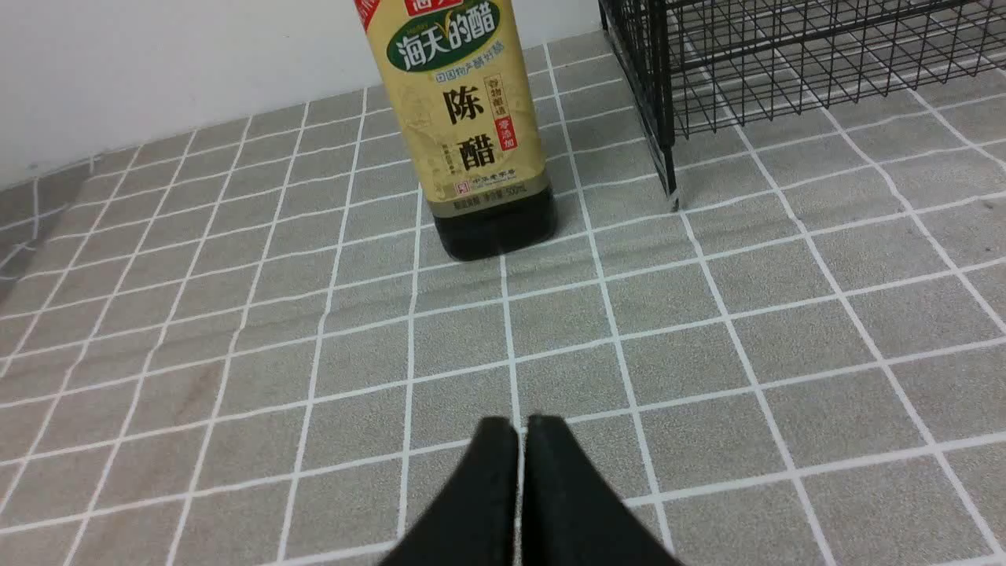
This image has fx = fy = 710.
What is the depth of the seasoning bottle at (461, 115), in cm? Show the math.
Physical size ~ 6.4 cm
Edge pixels: (402, 134), (531, 95)
Size in the image = sqrt((531 - 402)**2 + (134 - 95)**2) = 135 px
Depth = focal length * physical size / size in the image = 710 * 6.4 / 135 = 33.7 cm
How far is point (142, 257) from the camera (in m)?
0.453
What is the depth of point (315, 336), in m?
0.359
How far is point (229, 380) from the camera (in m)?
0.348
